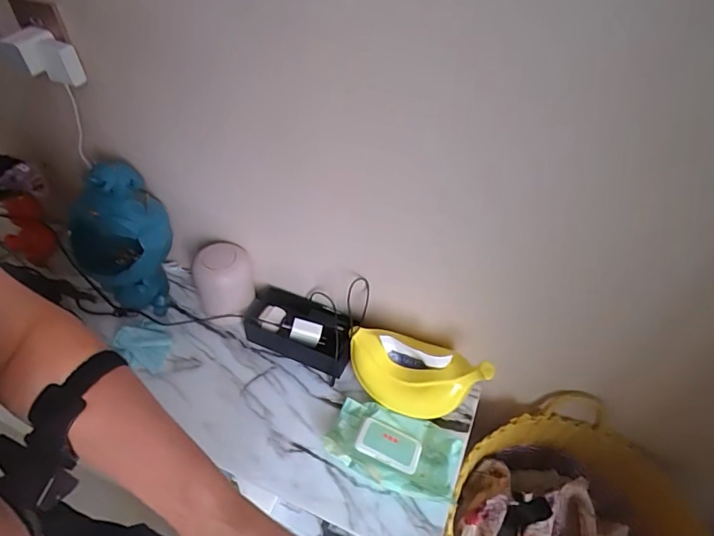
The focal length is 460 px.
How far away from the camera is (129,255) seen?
810mm

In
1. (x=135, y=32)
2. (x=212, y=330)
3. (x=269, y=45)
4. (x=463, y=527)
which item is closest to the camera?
(x=269, y=45)

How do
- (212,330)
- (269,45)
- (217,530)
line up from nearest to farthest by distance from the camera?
(217,530), (269,45), (212,330)

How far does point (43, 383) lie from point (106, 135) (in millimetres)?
529

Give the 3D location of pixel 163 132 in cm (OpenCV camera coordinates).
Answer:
(-29.3, -20.6, 70.1)

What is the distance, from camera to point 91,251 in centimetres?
81.5

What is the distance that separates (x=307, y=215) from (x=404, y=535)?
47.8 cm

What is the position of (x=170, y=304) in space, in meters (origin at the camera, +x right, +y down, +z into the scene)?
(-0.358, 0.071, 0.889)

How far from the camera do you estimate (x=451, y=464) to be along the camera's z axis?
0.67 m

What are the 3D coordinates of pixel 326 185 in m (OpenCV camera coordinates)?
(-0.041, -0.114, 0.636)

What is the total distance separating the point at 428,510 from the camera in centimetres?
66.1

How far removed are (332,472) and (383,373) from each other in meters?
0.17

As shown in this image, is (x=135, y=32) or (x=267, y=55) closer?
(x=267, y=55)

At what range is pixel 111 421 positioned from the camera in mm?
366

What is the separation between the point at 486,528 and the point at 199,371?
53.0 cm

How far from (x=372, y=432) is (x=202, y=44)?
1.893 ft

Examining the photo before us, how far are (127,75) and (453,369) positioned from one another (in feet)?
2.08

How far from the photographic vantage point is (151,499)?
0.36 meters

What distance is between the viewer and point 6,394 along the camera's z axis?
37.9 cm

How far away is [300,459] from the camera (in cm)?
70.9

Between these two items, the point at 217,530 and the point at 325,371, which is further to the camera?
the point at 325,371

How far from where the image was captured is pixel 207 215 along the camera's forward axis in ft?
2.66

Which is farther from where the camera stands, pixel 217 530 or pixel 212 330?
pixel 212 330
